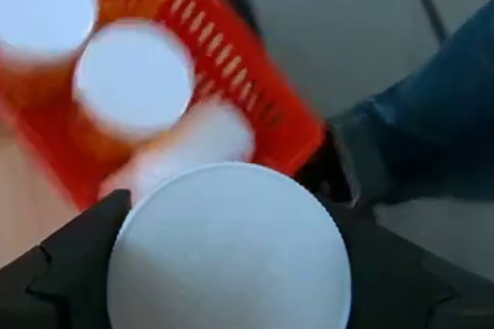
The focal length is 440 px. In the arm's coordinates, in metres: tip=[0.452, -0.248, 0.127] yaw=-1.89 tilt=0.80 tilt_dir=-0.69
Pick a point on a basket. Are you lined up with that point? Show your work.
Basket: at (238, 75)
Going straight down, the gripper lands at: (223, 217)
Offset right in the picture ≈ 0.041 m
Offset up in the picture ≈ 0.085 m
Picture right, in the arm's axes = (cos(yaw), sin(yaw)) = (cos(-1.89), sin(-1.89)) = (-0.314, -0.949)
Picture up, in the arm's axes = (-sin(yaw), cos(yaw)) = (0.949, -0.314)
Move = offset right × picture right + offset up × picture up = 0.041 × (-0.314, -0.949) + 0.085 × (0.949, -0.314) = (0.068, -0.066) m
New position = tip + move = (0.452, -0.248) + (0.068, -0.066) = (0.520, -0.314) m
Length of the move = √(0.068² + (-0.066)²) = 0.095 m
Lined up (within 0.02 m)? 0.095 ≥ 0.02, so no
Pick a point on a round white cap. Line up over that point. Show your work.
Round white cap: at (229, 284)
Going straight down, the gripper lands at: (223, 217)
Offset right in the picture ≈ -0.011 m
Offset up in the picture ≈ -0.017 m
Picture right, in the arm's axes = (cos(yaw), sin(yaw)) = (cos(-1.89), sin(-1.89)) = (-0.314, -0.949)
Picture up, in the arm's axes = (-sin(yaw), cos(yaw)) = (0.949, -0.314)
Move = offset right × picture right + offset up × picture up = -0.011 × (-0.314, -0.949) + (-0.017) × (0.949, -0.314) = (-0.013, 0.016) m
New position = tip + move = (0.452, -0.248) + (-0.013, 0.016) = (0.439, -0.232) m
Length of the move = √((-0.013)² + 0.016²) = 0.021 m
Lined up to begin with (within 0.02 m)? 0.021 ≥ 0.02, so no
